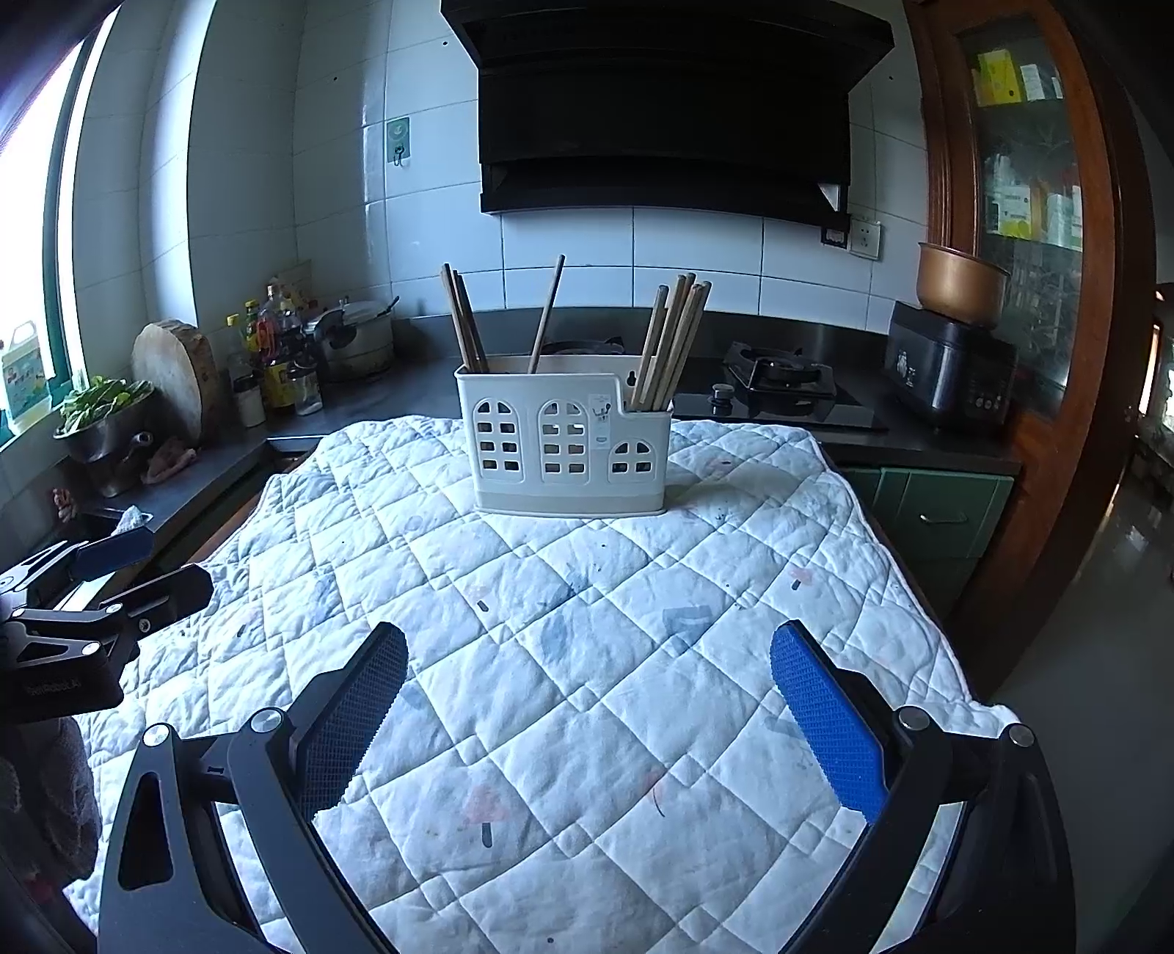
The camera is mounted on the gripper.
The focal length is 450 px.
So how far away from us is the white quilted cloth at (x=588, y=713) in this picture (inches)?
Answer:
10.0 inches or so.
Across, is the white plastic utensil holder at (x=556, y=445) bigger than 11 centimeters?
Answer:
Yes.
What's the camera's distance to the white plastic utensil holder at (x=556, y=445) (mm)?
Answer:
Depth: 403 millimeters.
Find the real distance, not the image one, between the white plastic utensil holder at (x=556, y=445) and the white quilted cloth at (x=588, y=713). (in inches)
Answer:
Estimated: 9.2 inches.
